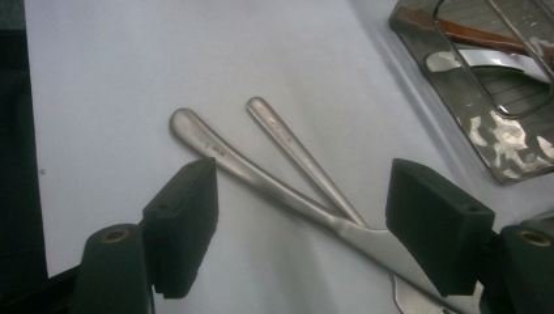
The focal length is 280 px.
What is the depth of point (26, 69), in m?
0.168
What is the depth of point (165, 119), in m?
0.168
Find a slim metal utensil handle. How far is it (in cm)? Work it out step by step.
Pixel: (259, 107)
Endpoints: (251, 99), (367, 227)
Size in pixels = √((367 − 251)² + (227 − 99)²) = 173 px
True size ≈ 10.3 cm
Distance from the camera = focal length × true size / size in pixels = 280 × 10.3 / 173 = 16.7 cm
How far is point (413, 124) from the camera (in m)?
0.191
